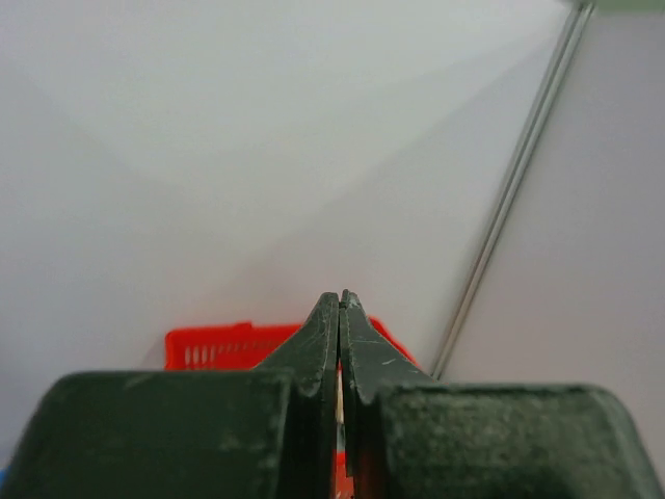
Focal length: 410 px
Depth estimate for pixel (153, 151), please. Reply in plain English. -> The depth of pixel (153, 151) is 58.0 cm.
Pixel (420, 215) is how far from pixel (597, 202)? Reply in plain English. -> Measured point to point, pixel (597, 202) and pixel (420, 215) are 33.5 cm apart.
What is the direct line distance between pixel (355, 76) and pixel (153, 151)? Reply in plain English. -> The actual distance between pixel (355, 76) and pixel (153, 151) is close to 33.4 cm.
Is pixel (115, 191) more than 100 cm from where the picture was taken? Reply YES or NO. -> NO.
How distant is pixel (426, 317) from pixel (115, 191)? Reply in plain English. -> Taking depth into account, pixel (115, 191) and pixel (426, 317) are 75.7 cm apart.
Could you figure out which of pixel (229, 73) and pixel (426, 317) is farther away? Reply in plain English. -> Of pixel (229, 73) and pixel (426, 317), the one farther from the camera is pixel (426, 317).
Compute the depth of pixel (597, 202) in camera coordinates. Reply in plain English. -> Pixel (597, 202) sits 76.5 cm from the camera.
